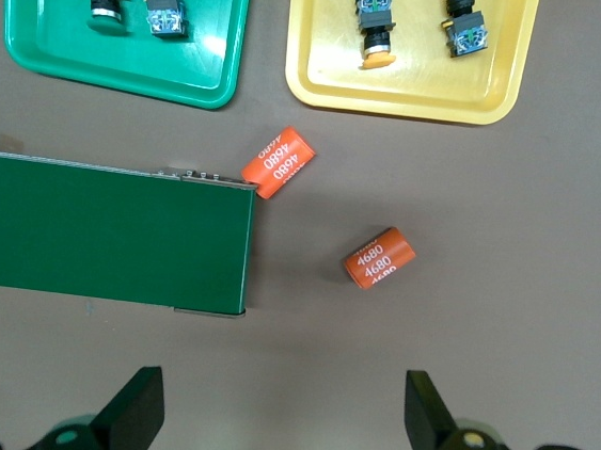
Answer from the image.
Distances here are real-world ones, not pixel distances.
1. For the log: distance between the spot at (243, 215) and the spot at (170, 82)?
around 18.1 cm
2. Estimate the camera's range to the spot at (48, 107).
around 50.1 cm
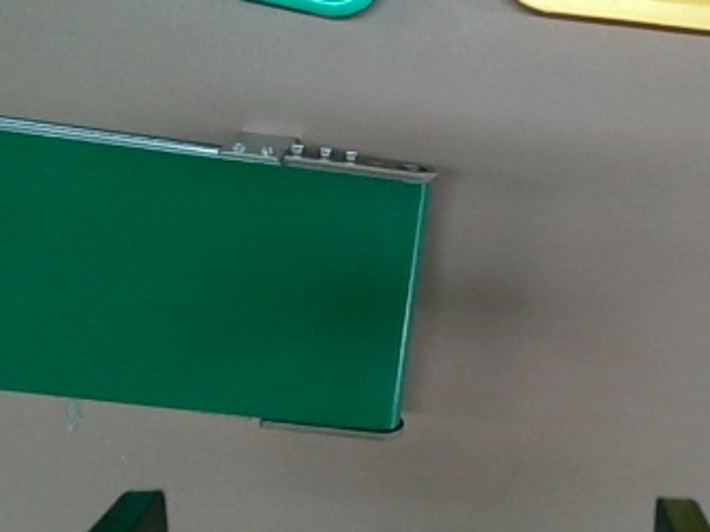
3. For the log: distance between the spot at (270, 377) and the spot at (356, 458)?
around 12.3 cm
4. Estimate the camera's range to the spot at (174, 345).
around 48.3 cm
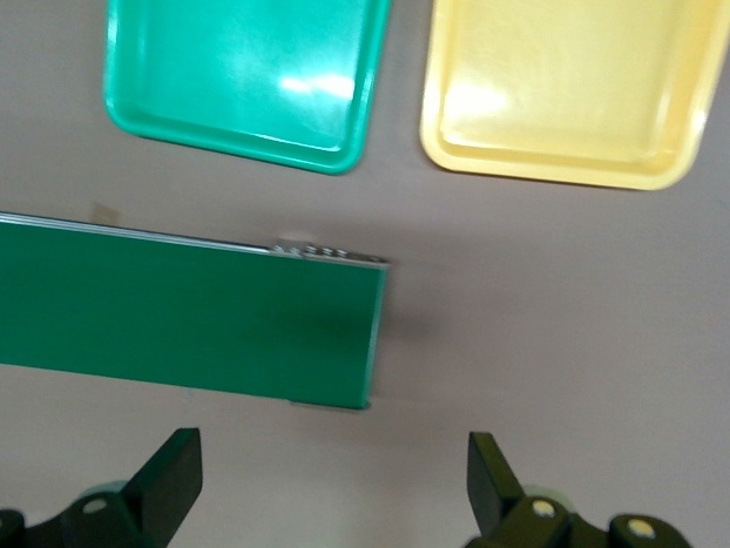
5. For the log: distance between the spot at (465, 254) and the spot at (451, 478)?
around 28.7 cm
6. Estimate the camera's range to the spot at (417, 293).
around 50.3 cm
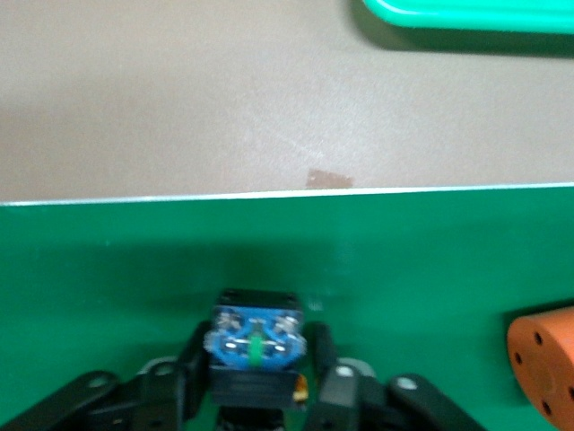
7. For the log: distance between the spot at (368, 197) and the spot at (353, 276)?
around 3.5 cm
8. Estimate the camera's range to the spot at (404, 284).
around 15.4 cm
